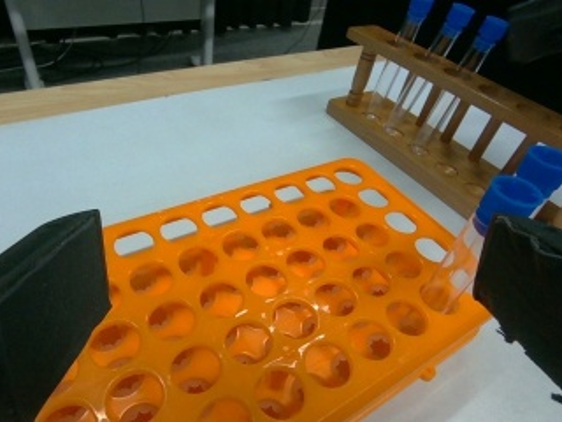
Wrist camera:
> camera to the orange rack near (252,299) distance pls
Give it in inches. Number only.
6.4
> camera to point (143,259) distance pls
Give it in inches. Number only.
6.6
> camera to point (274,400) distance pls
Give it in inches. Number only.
5.5
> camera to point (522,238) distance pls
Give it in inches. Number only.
3.0
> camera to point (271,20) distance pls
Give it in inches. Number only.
93.6
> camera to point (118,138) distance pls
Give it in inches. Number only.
12.3
